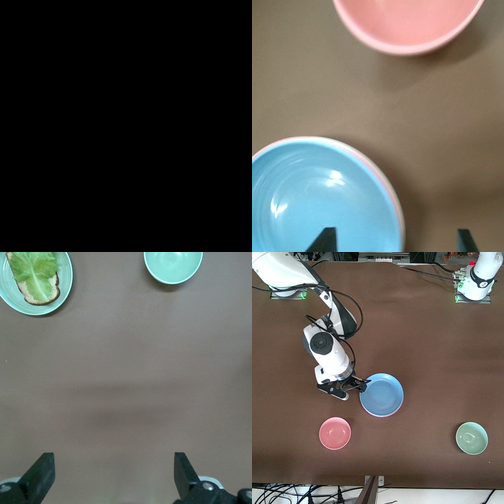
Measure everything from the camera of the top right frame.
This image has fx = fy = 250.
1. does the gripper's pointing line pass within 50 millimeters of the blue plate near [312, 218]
No
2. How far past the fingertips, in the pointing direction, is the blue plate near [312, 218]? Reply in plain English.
Counting only the direction the gripper points, the blue plate near [312, 218] is ahead of the jaw tips by 118 millimeters.
